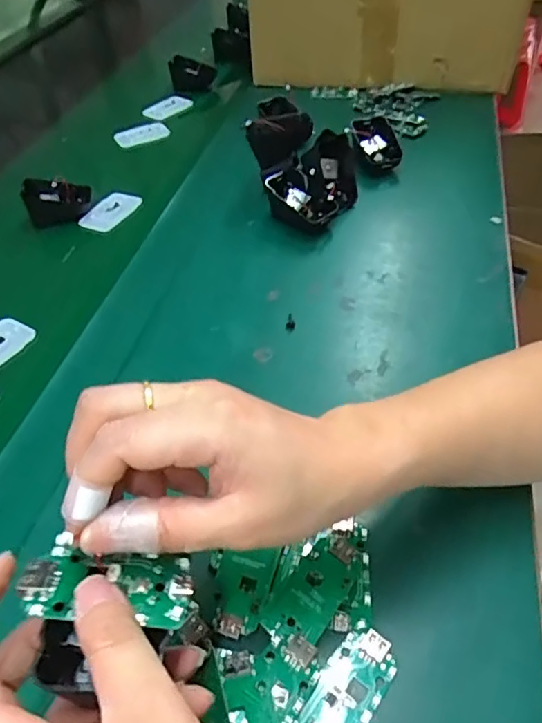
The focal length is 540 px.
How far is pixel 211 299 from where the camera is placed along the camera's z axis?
1.520 feet

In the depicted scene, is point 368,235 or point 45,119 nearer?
point 368,235

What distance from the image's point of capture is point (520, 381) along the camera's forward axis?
0.918ft

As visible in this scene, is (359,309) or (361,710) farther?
(359,309)

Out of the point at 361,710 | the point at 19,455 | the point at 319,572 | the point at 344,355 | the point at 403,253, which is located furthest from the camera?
the point at 403,253

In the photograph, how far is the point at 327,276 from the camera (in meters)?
0.486

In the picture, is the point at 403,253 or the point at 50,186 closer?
the point at 403,253

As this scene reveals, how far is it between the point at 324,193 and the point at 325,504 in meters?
0.394

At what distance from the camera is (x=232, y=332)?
44.5 cm

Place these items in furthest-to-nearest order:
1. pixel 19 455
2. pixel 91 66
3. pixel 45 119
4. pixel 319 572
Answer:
pixel 45 119 → pixel 91 66 → pixel 19 455 → pixel 319 572

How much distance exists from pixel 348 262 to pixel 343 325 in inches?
3.28

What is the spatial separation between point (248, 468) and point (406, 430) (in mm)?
82

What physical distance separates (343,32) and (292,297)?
49.7 cm

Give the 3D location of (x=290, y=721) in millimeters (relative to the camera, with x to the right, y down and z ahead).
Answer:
(9, 169, 254)

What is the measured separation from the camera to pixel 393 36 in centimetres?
77.7

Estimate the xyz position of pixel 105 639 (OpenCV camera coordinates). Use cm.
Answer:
(-5.5, 9.1, 17.8)

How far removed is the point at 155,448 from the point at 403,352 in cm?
27.4

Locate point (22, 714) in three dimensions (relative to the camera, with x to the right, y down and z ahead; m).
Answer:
(-0.075, 0.107, 0.164)

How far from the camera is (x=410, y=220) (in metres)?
0.547

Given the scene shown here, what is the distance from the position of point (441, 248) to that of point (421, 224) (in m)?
0.041

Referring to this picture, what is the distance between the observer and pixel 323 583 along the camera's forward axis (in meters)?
0.298

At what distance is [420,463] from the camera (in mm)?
240

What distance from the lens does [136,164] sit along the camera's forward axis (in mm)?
1478
